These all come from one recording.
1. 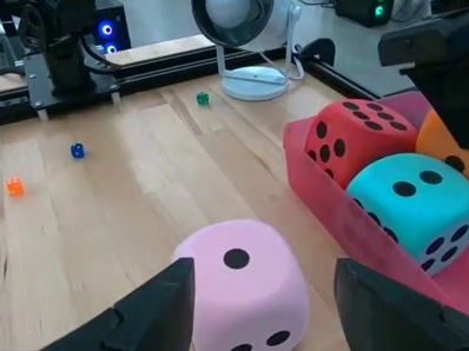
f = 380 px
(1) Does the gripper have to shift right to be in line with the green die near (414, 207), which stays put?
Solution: Yes.
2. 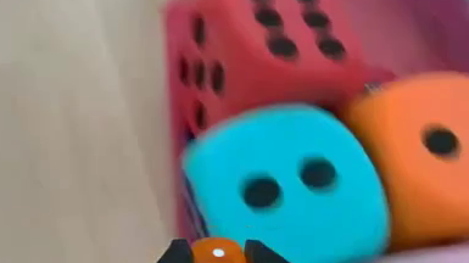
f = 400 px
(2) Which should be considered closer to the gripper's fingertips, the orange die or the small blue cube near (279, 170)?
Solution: The small blue cube.
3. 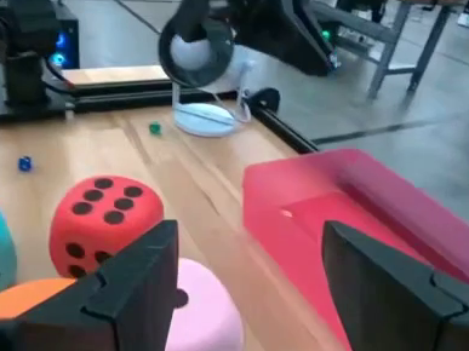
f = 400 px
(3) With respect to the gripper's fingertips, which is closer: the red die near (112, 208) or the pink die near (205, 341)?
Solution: The pink die.
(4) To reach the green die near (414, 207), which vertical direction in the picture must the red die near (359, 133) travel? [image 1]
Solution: Down.
